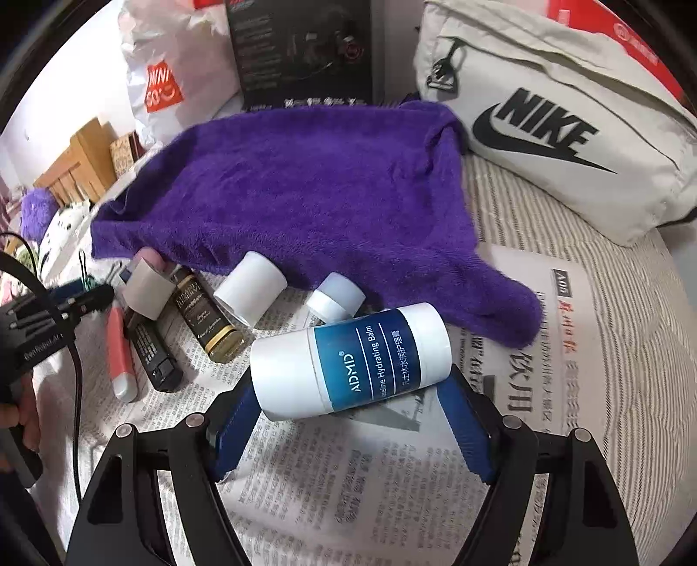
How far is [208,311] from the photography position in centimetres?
13.7

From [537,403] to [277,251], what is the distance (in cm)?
15.7

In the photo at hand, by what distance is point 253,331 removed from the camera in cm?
14.1

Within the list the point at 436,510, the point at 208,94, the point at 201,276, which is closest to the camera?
the point at 436,510

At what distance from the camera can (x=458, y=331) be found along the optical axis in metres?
0.134

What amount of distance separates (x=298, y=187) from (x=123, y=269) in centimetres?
16.2

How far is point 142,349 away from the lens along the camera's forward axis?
12.4cm

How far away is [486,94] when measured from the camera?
0.571ft

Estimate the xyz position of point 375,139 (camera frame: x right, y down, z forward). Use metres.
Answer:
(0.022, -0.158, 0.237)

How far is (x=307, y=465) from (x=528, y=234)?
21.4 cm

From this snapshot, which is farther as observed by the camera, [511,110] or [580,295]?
[511,110]

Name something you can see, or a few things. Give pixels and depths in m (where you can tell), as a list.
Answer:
- coral-red tube (119, 361)
- blue label (353, 363): 0.091 m
- white charger plug (145, 289): 0.126 m
- black bottle (204, 320): 0.135 m
- newspaper (348, 479): 0.097 m

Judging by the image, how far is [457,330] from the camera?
0.442 ft

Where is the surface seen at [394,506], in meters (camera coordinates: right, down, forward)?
(0.017, 0.090, 0.088)

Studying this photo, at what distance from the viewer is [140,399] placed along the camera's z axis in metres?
0.115

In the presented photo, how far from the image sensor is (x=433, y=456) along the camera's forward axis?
3.95 inches

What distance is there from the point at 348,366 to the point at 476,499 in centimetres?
8.7

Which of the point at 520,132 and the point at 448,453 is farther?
the point at 520,132
